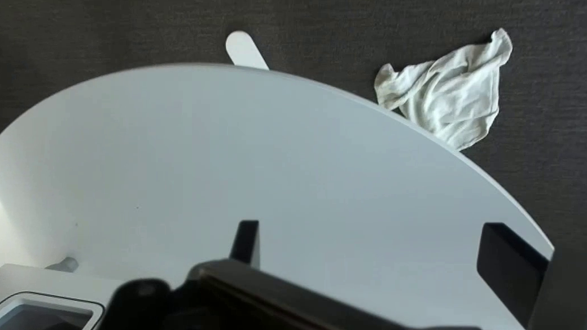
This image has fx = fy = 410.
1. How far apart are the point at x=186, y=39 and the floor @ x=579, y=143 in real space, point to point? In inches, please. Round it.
About 44 in.
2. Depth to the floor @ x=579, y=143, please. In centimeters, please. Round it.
About 110 cm.
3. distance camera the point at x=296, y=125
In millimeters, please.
About 439 mm.
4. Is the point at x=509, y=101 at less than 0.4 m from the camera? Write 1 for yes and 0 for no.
0
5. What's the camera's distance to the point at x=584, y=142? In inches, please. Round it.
About 43 in.
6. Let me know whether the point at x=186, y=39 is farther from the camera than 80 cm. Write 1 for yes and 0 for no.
1
